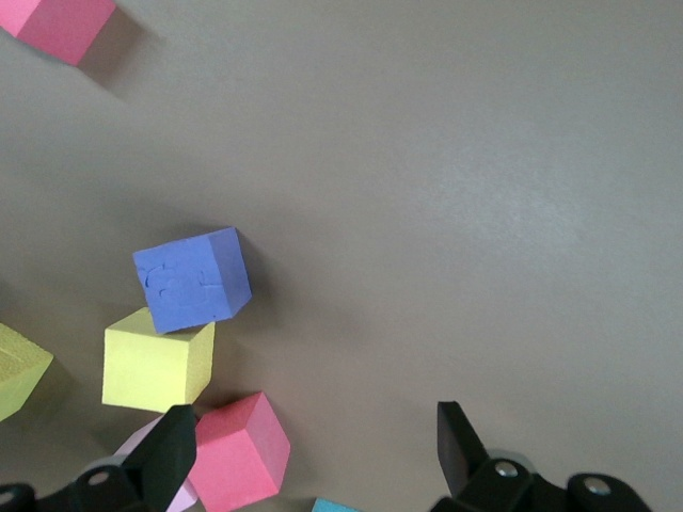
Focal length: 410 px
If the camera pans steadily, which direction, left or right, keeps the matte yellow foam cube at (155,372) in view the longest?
Left.

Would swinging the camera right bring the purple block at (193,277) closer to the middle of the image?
No.

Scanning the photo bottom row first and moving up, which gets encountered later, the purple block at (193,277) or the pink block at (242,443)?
The purple block.

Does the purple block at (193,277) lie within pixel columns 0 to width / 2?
Yes.

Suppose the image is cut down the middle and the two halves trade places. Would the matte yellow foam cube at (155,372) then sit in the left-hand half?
No.

